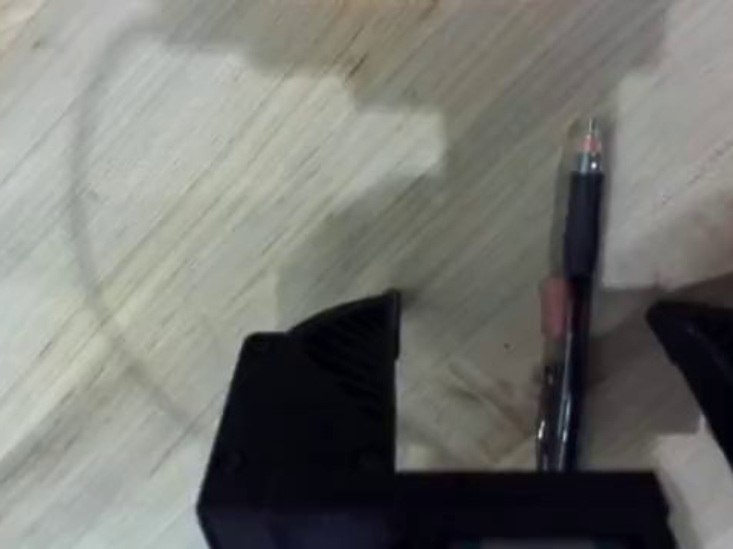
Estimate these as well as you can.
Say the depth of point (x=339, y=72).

Close to 18.9 centimeters.

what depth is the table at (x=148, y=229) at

20.7 centimeters from the camera.

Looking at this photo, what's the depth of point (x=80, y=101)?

19.8 centimeters.

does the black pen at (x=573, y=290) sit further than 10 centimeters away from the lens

yes

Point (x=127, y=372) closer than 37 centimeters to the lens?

yes

